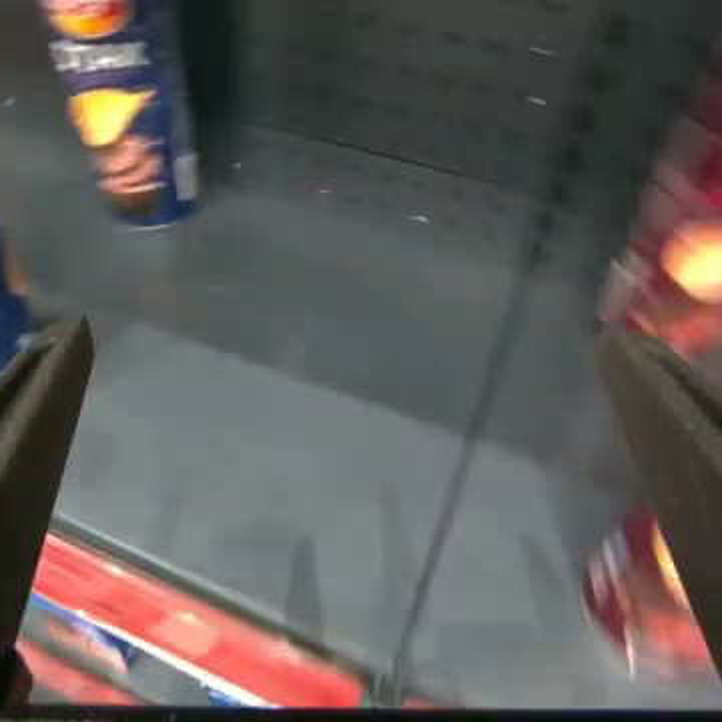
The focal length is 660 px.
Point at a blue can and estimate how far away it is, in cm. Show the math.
Pixel: (115, 47)
Opposite edges: (72, 118), (187, 100)
Apparent size = sqrt((187 - 72)**2 + (118 - 100)**2) = 116 px
Actual size ~ 7.3 cm
Distance from the camera = focal length * actual size / apparent size = 660 * 7.3 / 116 = 41.5 cm
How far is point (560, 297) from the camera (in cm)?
42.0
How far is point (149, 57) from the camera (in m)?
0.391
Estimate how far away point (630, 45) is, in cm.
33.2
